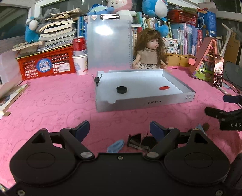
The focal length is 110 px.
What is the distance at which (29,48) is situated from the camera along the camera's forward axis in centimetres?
42.2

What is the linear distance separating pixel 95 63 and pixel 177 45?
1.689 ft

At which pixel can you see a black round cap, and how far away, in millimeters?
(121,89), 354 millimeters

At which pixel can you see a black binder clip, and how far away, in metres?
(136,142), 0.180 metres

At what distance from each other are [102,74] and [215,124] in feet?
1.441

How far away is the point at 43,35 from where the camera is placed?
0.421m

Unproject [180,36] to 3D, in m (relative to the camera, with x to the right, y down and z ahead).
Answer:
(0.392, -0.383, 0.581)

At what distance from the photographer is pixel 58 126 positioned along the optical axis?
0.734 feet

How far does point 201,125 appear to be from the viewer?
0.735 feet

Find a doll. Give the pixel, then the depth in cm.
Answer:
(149, 51), 52.7 cm

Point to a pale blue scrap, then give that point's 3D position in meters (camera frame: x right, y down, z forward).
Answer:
[116, 145], at (-0.008, 0.091, 0.188)

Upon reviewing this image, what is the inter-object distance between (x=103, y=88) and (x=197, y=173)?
1.197 ft

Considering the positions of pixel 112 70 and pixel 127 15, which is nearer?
pixel 112 70

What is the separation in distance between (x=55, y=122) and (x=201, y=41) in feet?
3.225

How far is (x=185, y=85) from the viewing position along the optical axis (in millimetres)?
350

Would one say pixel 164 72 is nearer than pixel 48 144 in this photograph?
No

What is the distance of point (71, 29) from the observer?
44.6 cm

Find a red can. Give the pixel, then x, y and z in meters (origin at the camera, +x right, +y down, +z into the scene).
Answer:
[78,45], at (-0.183, -0.219, 0.439)

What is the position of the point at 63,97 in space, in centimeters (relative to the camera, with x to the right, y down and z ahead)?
(-18.2, 0.9, 33.2)

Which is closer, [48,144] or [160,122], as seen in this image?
[48,144]

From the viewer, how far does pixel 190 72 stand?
21.17 inches

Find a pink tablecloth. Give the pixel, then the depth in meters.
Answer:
(50, 102), 0.306 meters

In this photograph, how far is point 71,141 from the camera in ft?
0.236
